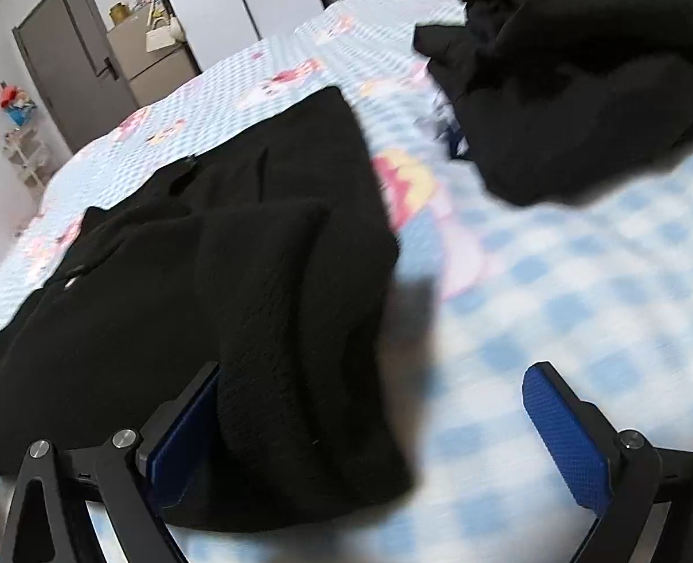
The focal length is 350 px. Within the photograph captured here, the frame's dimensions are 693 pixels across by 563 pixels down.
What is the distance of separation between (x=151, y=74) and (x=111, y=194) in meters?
1.642

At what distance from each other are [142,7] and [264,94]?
1.774m

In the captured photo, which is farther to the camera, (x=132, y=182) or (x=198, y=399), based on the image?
(x=132, y=182)

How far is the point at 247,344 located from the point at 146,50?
90.00 inches

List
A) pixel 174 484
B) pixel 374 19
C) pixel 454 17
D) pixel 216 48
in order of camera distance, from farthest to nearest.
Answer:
pixel 216 48
pixel 374 19
pixel 454 17
pixel 174 484

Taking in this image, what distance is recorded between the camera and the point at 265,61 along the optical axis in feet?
2.691

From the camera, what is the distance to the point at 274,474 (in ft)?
0.310

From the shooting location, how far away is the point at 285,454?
9.4 centimetres

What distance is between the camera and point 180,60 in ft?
5.310

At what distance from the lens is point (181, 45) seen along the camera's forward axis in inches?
61.23

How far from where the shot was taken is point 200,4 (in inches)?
54.15

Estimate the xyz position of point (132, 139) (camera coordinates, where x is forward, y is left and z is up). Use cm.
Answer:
(83.3, 63.8, 40.4)

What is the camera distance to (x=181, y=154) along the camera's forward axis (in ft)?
1.966

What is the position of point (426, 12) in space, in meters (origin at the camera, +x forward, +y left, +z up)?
(0.632, -0.173, 0.630)

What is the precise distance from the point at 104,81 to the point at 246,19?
49.91 inches

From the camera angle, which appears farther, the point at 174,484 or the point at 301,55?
the point at 301,55

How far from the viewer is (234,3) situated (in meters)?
1.418

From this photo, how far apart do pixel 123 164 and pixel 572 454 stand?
960 mm

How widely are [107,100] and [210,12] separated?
1143 mm

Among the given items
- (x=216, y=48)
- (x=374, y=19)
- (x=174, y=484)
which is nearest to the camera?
(x=174, y=484)

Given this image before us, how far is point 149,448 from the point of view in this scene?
6.9cm

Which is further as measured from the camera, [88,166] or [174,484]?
[88,166]

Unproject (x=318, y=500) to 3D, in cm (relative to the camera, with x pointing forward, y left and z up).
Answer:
(9.4, 1.0, -6.7)
